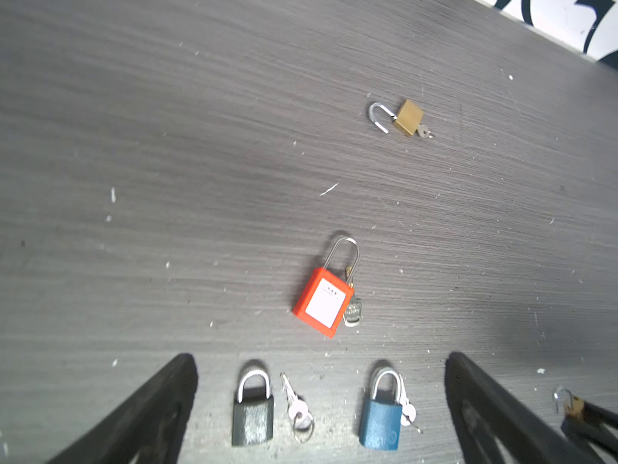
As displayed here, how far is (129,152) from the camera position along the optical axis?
8.76 inches

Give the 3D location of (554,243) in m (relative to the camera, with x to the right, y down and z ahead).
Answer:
(0.349, 0.016, 0.357)

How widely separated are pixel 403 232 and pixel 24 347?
32.7 centimetres

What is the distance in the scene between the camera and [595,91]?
1.480 ft

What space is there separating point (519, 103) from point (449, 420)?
0.425 m

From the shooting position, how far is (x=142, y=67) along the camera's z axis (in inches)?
9.23

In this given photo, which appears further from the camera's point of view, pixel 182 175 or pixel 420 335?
pixel 420 335

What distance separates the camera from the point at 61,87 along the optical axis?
21.5 centimetres

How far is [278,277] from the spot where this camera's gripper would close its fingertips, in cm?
15.0

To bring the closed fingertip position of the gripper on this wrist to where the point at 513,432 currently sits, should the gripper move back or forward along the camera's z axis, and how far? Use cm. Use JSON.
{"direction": "back", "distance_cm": 3.3}

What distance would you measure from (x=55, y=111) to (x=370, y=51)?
320mm

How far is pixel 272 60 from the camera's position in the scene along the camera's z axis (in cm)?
27.2

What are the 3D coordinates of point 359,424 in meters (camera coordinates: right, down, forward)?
(0.048, 0.167, 0.246)

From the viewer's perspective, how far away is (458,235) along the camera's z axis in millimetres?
310

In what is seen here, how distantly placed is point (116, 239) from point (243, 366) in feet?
0.464

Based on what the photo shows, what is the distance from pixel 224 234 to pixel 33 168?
146 millimetres

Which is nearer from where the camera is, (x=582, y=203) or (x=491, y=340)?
(x=491, y=340)

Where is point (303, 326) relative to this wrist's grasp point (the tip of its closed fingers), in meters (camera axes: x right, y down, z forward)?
(-0.007, 0.034, 0.148)

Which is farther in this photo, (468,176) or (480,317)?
(468,176)

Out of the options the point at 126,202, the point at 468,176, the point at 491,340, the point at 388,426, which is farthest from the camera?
the point at 468,176

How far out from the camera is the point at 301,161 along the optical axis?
0.265 m

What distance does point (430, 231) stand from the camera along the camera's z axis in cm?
29.9

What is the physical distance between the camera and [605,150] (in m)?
0.432

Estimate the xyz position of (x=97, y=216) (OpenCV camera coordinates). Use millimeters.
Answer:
(-167, -12, 211)

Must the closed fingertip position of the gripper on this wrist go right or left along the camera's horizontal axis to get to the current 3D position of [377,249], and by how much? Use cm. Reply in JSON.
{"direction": "right", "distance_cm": 7.1}

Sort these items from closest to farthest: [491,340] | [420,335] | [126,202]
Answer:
[126,202]
[420,335]
[491,340]

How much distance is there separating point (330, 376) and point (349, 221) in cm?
14.0
